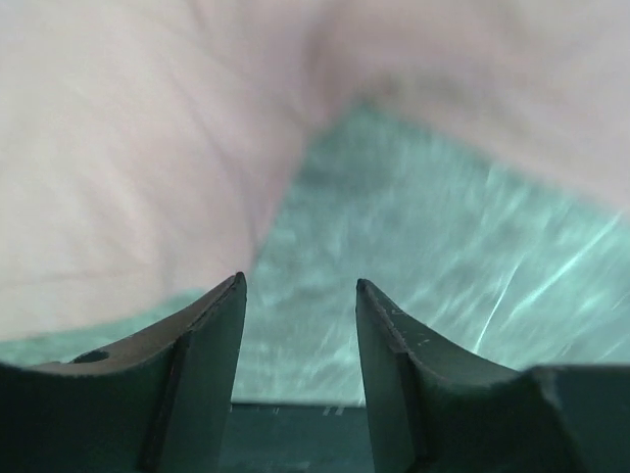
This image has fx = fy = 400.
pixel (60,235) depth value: 19.9 cm.
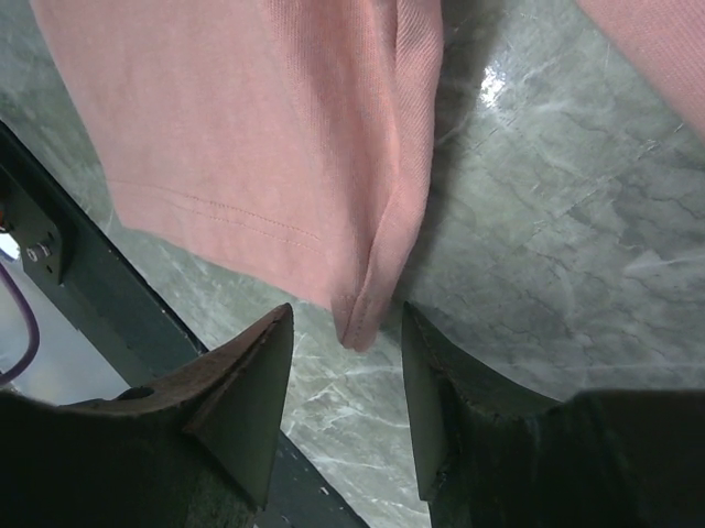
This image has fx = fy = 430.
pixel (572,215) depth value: 10.6 cm.
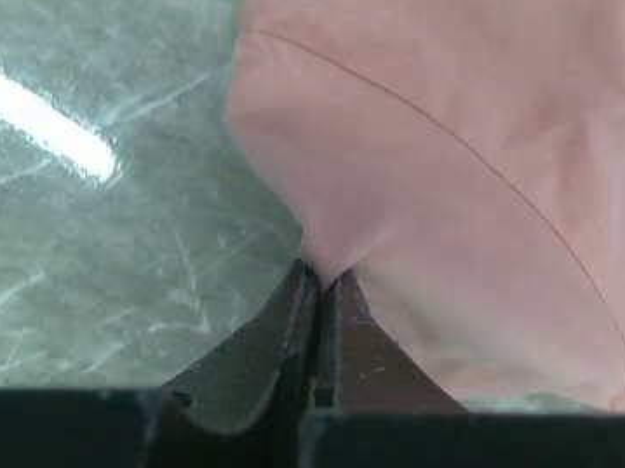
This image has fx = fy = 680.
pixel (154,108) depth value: 25.4 cm.
